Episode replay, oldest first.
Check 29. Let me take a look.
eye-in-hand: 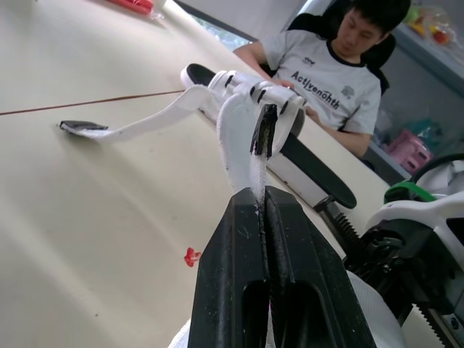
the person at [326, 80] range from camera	1091 mm
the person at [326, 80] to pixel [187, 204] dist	1037 mm
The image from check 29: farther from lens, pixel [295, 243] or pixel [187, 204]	pixel [187, 204]
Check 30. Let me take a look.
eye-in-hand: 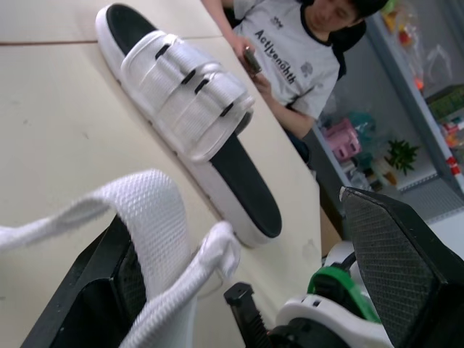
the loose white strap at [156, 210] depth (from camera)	70 mm
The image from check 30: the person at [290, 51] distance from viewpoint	1020 mm
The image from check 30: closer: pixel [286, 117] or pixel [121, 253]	pixel [121, 253]
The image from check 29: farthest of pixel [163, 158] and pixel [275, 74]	pixel [275, 74]
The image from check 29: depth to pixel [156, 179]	210 mm
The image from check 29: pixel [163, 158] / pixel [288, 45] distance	1081 mm
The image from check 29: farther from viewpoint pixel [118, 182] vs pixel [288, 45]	pixel [288, 45]
